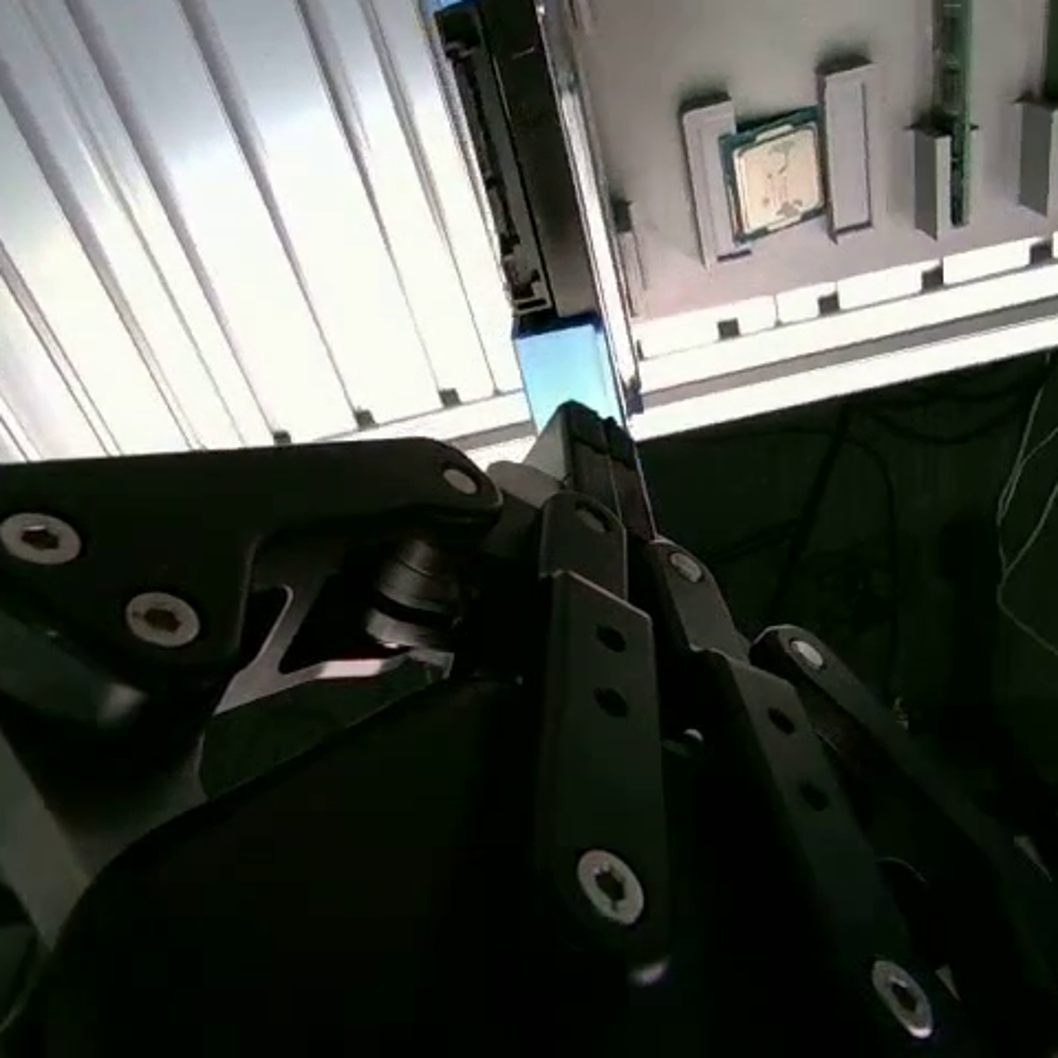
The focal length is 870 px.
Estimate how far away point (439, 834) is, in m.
0.073
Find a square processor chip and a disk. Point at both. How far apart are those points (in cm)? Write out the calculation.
Square processor chip: pixel (774, 175), depth ≈ 30.6 cm
Disk: pixel (516, 179), depth ≈ 18.1 cm
Gap in the image plane ≈ 10.5 cm
Depth gap = 30.6 − 18.1 = 12.5 cm
Straight-line distance = √(gap in the image plane² + depth gap²) = √(10.5² + 12.5²) = 16.3 cm
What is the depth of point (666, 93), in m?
0.300
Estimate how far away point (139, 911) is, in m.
0.056
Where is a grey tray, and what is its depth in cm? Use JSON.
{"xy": [697, 54], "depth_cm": 29.3}
